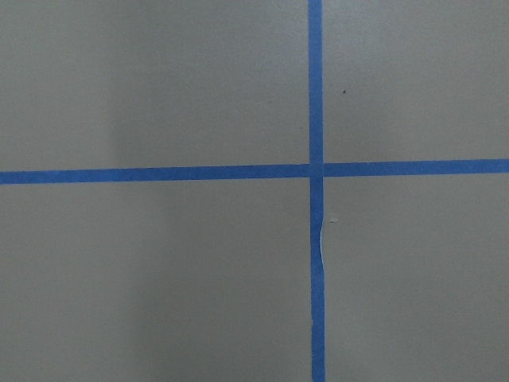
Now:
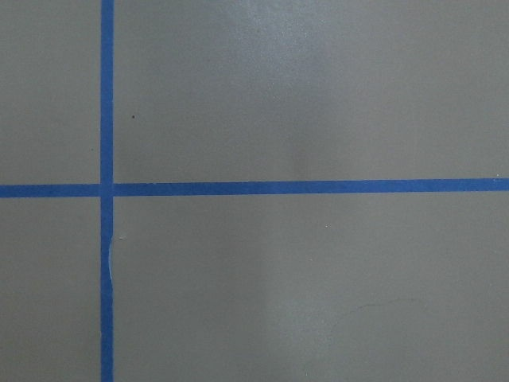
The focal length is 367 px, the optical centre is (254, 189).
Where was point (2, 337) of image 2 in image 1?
[210, 323]
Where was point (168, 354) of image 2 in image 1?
[382, 343]
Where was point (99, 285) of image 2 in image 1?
[310, 270]
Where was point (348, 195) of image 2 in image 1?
out of view
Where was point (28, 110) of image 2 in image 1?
[233, 88]
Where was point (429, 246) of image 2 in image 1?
out of view
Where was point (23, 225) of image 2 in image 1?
[230, 208]
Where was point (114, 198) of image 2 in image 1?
[324, 179]
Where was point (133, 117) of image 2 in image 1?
[343, 93]
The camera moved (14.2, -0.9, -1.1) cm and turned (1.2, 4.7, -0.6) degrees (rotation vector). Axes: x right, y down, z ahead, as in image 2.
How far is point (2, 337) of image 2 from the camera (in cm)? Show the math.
Same point in image 1: (210, 323)
Lens distortion: small
With the camera's turn undone = (210, 323) rotated by (-1.2, -4.7, 0.6) degrees = (177, 333)
Shift in x = 177 - 2 = 175 px
Pixels from centre = 177 - 254 = -77 px
Depth = (focal length * move right - pixels from centre * move ahead) / shift = (367 * 14.2 - (-77) * (-1.1)) / 175 = (5211.4 - 84.7) / 175 = 5126.7 / 175 = 29.3 cm
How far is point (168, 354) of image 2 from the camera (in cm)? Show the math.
Same point in image 1: (382, 343)
Lens distortion: small
With the camera's turn undone = (382, 343) rotated by (-1.2, -4.7, 0.6) degrees = (348, 349)
Shift in x = 348 - 168 = 180 px
Pixels from centre = 348 - 254 = 94 px
Depth = (focal length * move right - pixels from centre * move ahead) / shift = (367 * 14.2 - 94 * (-1.1)) / 180 = (5211.4 - (-103.4)) / 180 = 5314.8 / 180 = 29.5 cm
